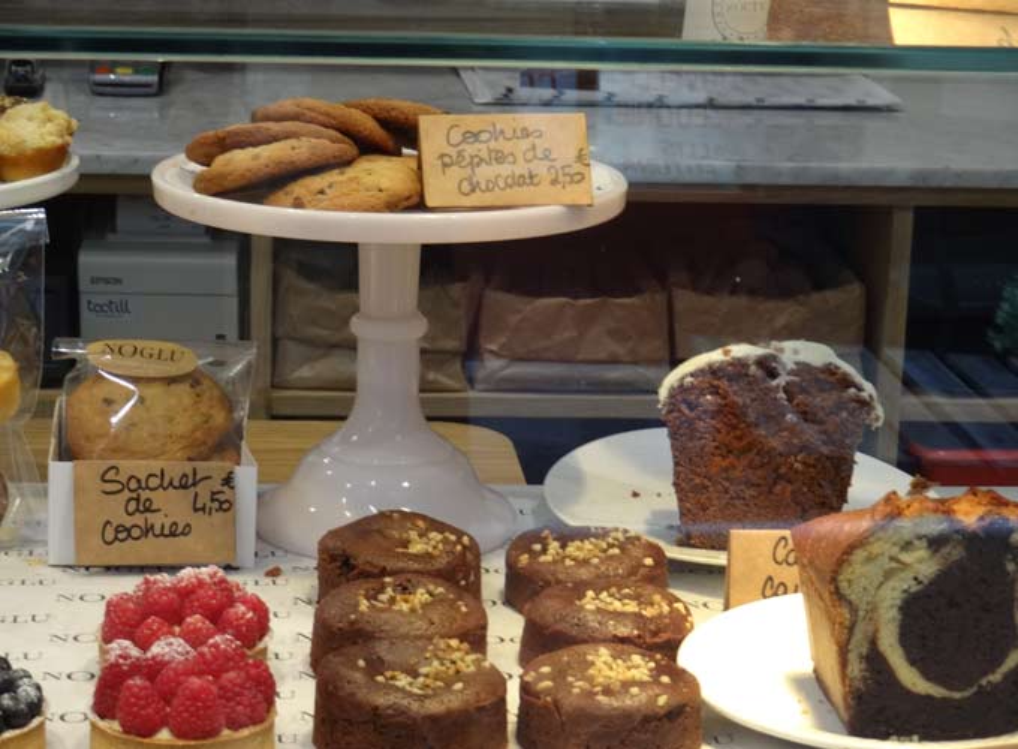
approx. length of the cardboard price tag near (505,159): 0.3 ft
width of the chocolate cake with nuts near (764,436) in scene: 0.4 ft
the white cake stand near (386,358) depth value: 5.0 ft
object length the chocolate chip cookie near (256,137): 0.3 ft
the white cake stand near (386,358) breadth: 0.9 ft
